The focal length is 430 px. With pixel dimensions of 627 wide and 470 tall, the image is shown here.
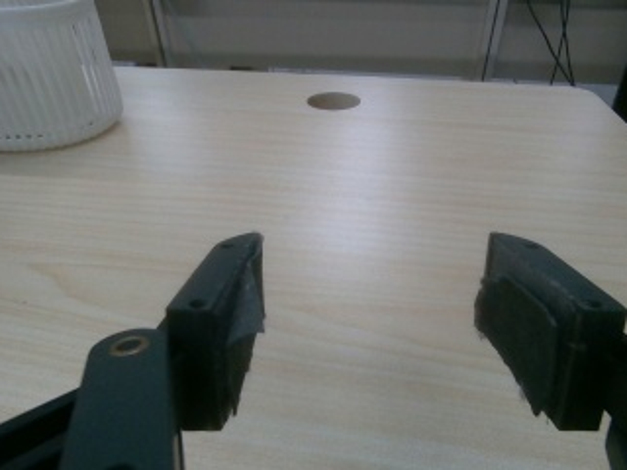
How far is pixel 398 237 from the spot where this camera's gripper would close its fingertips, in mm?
119

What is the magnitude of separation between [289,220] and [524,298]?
0.563ft

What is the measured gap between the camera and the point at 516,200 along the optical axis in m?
0.252

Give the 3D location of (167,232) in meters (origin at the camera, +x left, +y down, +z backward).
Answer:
(0.079, -0.002, -0.236)

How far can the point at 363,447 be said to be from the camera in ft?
0.451

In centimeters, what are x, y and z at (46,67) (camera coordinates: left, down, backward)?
(17.7, -11.1, -29.0)

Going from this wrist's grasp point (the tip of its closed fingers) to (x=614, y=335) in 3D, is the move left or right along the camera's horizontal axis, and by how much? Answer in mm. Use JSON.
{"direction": "right", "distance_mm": 34}

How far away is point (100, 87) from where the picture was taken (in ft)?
1.076

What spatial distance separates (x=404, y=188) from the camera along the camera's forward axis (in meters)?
0.266

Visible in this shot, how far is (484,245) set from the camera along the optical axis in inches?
8.56

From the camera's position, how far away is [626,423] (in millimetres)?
63

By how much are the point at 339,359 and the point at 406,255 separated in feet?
0.238

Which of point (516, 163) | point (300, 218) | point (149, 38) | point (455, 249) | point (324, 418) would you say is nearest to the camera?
point (324, 418)

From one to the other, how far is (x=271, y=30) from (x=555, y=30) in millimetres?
963

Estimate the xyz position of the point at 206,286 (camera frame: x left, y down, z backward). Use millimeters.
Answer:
(19, 9, -77)

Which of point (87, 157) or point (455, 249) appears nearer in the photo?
point (455, 249)

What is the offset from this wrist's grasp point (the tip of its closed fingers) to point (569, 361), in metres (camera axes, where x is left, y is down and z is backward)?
(-0.028, 0.015, 0.043)

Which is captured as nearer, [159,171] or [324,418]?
[324,418]

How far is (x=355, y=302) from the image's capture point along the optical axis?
190 mm

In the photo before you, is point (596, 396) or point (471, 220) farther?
point (471, 220)

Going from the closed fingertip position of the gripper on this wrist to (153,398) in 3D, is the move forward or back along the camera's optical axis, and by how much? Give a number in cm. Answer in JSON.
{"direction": "back", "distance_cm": 5.6}

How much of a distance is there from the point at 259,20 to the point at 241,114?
1.327 metres

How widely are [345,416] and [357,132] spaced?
0.240 meters

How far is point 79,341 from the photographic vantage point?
0.177 metres

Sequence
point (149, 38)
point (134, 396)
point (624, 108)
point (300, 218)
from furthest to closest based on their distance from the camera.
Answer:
point (149, 38), point (624, 108), point (300, 218), point (134, 396)

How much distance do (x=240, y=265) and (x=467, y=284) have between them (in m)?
0.142

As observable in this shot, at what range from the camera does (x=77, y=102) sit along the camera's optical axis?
31.5 cm
